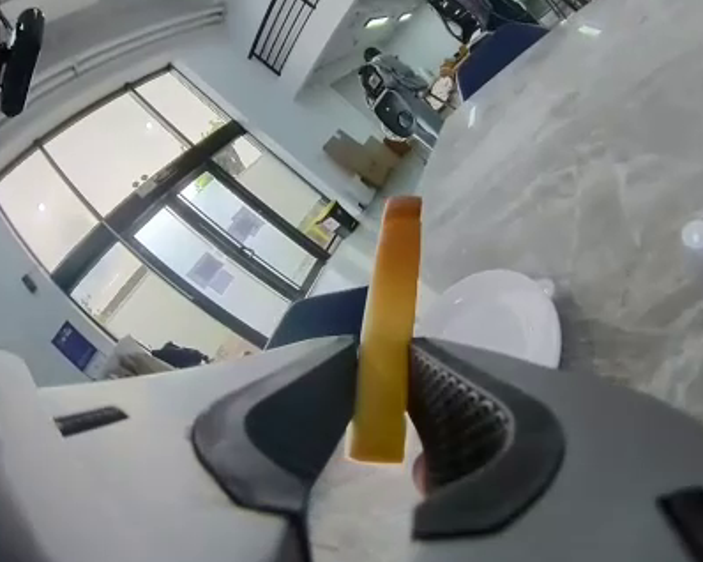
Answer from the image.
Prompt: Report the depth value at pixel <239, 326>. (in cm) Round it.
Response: 350 centimetres

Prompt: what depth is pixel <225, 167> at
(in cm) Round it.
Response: 378 centimetres

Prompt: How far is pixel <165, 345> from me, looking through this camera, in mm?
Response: 2568 millimetres

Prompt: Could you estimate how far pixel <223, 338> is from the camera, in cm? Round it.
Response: 339 centimetres

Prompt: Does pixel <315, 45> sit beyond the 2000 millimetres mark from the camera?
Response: yep

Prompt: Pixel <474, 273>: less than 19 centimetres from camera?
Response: nope

